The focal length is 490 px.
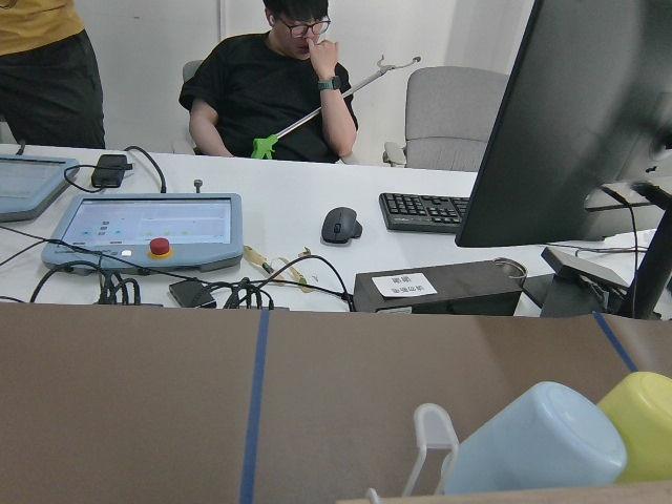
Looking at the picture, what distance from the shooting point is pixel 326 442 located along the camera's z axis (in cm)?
41.1

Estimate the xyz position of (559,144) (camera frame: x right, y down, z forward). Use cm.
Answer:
(26.5, -12.7, 57.9)

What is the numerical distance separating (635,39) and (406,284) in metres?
0.390

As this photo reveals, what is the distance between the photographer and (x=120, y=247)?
0.751m

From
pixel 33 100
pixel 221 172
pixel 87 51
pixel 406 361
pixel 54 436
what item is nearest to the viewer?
pixel 54 436

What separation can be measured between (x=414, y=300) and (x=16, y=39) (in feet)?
4.336

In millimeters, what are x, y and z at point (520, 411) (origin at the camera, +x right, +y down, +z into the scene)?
(99, 87, 262)

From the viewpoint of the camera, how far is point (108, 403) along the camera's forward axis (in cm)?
42.3

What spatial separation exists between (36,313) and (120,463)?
220 millimetres

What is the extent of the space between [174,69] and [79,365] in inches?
80.01

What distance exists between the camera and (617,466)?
0.230 meters

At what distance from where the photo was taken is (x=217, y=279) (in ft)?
2.484

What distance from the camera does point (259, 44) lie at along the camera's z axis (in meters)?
1.525

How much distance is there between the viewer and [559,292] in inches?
29.24

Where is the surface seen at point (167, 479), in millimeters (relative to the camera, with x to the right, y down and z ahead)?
(-130, 175, 370)

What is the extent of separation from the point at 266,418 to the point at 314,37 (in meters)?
1.307

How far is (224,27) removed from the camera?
211.9 centimetres

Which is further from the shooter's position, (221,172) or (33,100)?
(33,100)

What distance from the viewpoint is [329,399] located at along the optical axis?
45.0cm

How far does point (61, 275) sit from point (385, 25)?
1900 millimetres

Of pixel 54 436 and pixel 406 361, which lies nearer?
pixel 54 436

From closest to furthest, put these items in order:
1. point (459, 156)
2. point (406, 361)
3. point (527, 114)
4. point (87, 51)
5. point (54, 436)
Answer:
point (54, 436) → point (406, 361) → point (527, 114) → point (87, 51) → point (459, 156)
